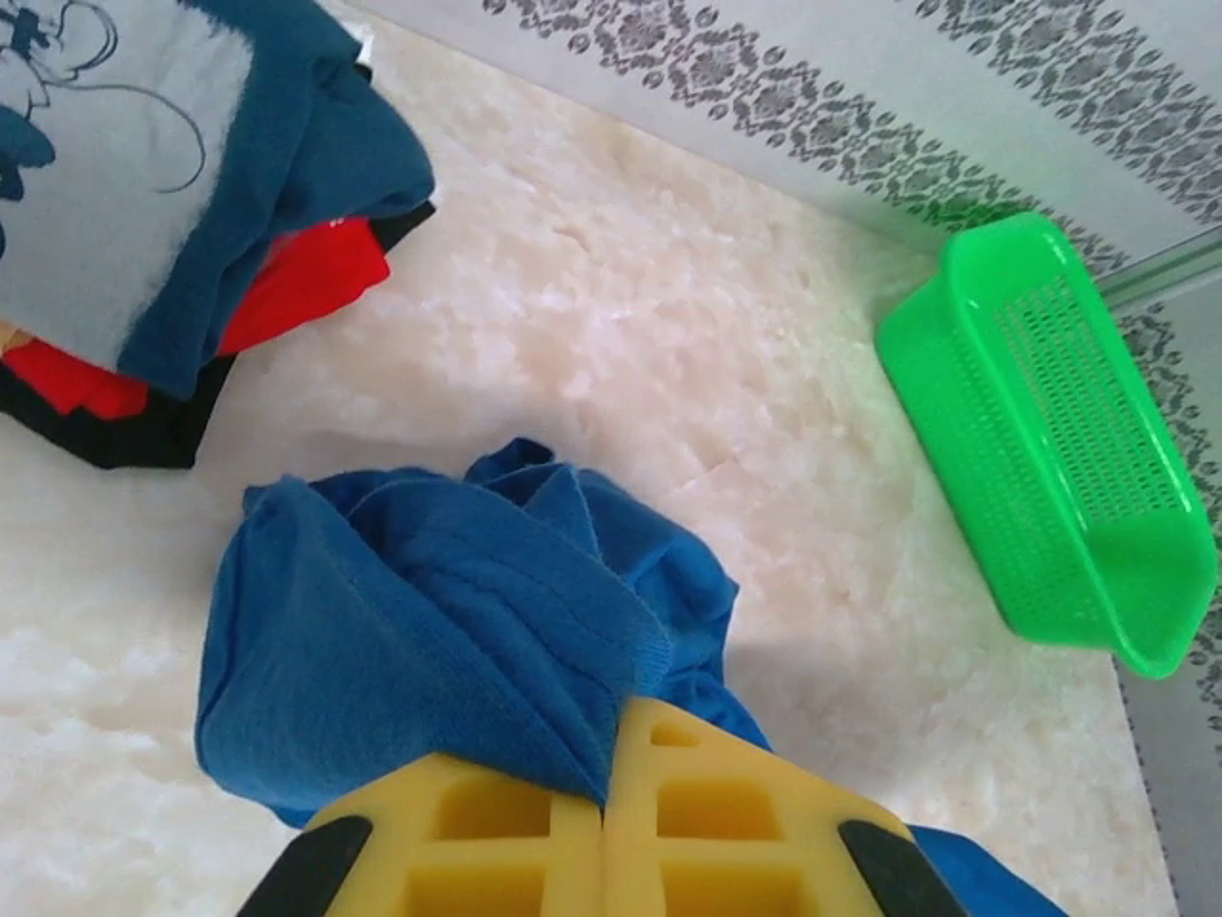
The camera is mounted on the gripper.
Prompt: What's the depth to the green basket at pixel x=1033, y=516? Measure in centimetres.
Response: Roughly 56.2 cm from the viewpoint.

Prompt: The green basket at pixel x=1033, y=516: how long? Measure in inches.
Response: 14.3 in or so.

